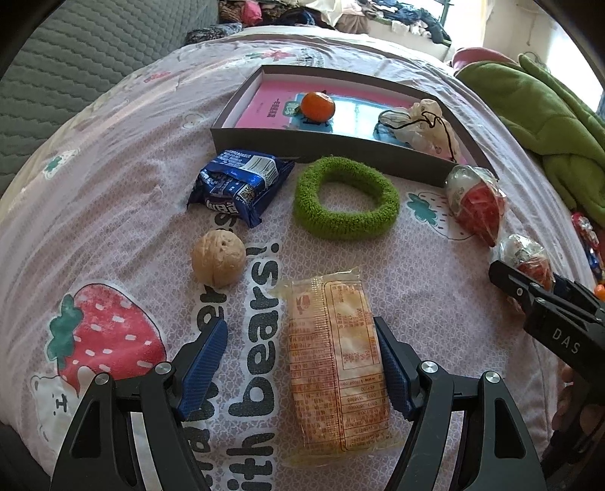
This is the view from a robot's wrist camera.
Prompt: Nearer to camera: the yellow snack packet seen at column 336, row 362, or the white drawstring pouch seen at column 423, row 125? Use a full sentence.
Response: Of the yellow snack packet seen at column 336, row 362 and the white drawstring pouch seen at column 423, row 125, the lower depth value goes to the yellow snack packet.

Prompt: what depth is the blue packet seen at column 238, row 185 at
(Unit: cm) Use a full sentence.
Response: From the lens, the blue packet seen at column 238, row 185 is about 14.5cm away.

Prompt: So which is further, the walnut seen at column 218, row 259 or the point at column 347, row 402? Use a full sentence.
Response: Of the walnut seen at column 218, row 259 and the point at column 347, row 402, the more remote from the camera is the walnut seen at column 218, row 259.

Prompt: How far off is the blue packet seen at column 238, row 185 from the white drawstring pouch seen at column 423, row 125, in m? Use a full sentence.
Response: The white drawstring pouch seen at column 423, row 125 and the blue packet seen at column 238, row 185 are 0.205m apart.

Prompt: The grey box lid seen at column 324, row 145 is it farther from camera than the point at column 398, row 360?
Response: Yes.

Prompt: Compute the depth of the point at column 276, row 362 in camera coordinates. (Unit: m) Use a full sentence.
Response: In camera coordinates, the point at column 276, row 362 has a depth of 0.109m.

